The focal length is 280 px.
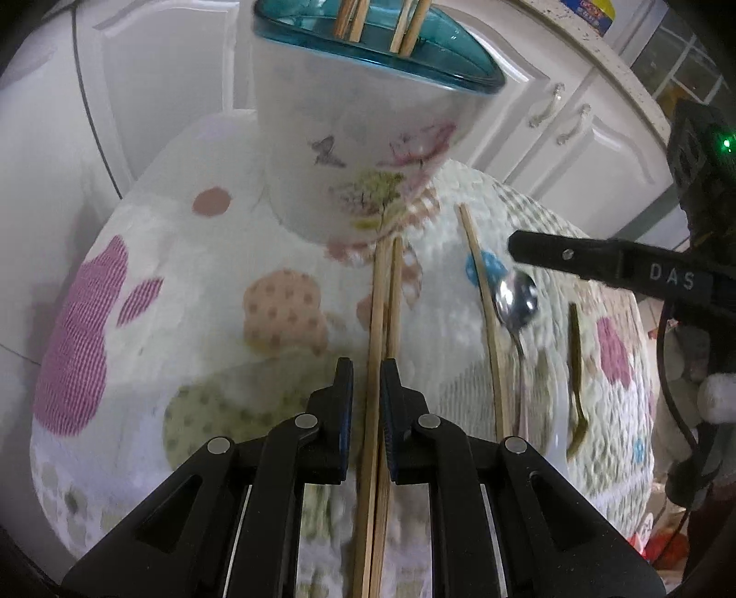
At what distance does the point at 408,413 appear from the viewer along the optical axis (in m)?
0.087

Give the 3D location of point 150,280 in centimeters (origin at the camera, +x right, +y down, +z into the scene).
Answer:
(-11.8, -1.1, 12.4)

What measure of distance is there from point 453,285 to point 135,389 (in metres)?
0.192

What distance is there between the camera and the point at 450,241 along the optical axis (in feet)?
0.631

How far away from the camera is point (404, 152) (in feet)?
0.322

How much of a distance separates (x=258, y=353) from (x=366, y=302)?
0.206 feet

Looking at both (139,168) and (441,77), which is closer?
(441,77)

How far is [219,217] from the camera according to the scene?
15.3 centimetres

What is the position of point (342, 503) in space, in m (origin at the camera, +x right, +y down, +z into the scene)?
(-0.010, 0.093, 0.105)

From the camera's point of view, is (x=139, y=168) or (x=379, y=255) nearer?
(x=379, y=255)

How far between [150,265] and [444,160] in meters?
0.167

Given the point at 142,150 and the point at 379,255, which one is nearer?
the point at 379,255

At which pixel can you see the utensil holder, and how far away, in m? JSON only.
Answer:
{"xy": [364, 152], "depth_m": 0.097}

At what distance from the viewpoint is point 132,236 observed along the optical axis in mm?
131

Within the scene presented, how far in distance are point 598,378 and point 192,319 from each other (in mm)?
308

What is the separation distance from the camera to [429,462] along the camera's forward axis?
6.9 centimetres

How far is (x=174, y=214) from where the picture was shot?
145mm

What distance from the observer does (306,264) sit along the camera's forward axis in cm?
15.4
